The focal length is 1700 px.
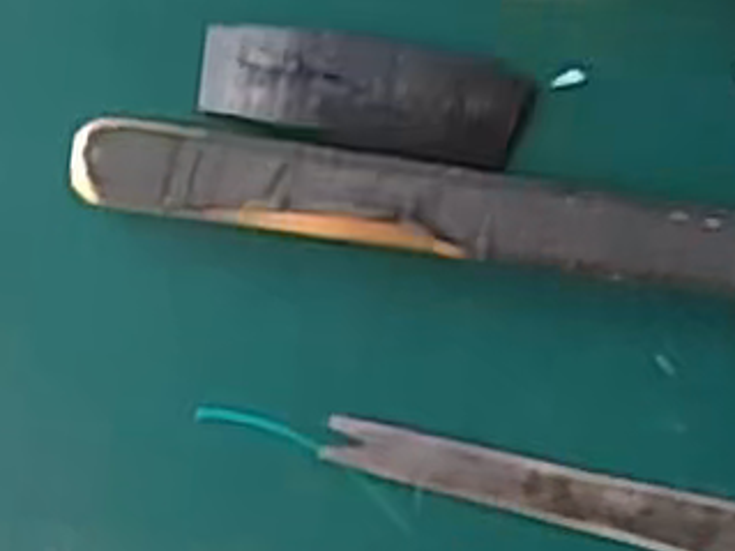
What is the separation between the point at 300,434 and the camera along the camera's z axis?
0.43m

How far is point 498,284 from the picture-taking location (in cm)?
42.8

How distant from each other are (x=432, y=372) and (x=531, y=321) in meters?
0.03

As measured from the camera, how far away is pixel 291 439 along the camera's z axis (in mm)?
434

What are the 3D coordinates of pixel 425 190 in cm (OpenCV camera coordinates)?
(1.4, -2.1, 42.1)

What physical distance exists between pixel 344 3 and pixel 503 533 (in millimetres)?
141

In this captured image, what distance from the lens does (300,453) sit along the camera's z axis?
0.43 meters

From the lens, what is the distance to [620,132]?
1.441ft

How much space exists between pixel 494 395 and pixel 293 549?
65 millimetres

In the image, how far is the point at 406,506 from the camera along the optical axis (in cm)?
43.5

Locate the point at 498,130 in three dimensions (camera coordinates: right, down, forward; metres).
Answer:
(0.033, -0.037, 0.432)

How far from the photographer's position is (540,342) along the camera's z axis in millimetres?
436

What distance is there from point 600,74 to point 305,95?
76 millimetres

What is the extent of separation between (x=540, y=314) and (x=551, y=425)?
0.102 ft

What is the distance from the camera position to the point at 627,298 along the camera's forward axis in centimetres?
42.8

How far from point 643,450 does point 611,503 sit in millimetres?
17

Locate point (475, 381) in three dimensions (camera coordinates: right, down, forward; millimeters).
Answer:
(28, 27, 440)

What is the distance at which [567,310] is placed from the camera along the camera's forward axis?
43.2cm
